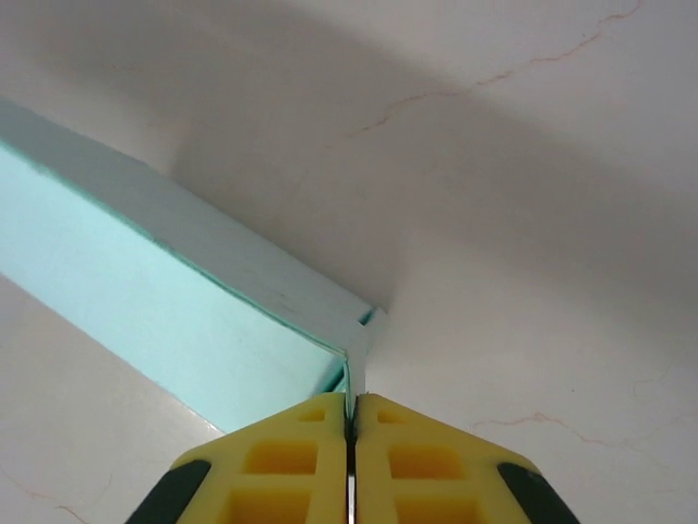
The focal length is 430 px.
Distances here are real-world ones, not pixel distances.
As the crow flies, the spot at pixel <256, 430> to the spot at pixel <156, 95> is 25 centimetres.
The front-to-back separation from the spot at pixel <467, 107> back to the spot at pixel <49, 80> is 7 centimetres.
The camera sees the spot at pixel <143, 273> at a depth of 13 centimetres.
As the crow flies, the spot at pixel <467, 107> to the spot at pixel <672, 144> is 9 centimetres.
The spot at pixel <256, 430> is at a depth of 7 centimetres.
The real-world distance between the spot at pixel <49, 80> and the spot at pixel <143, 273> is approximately 24 centimetres.
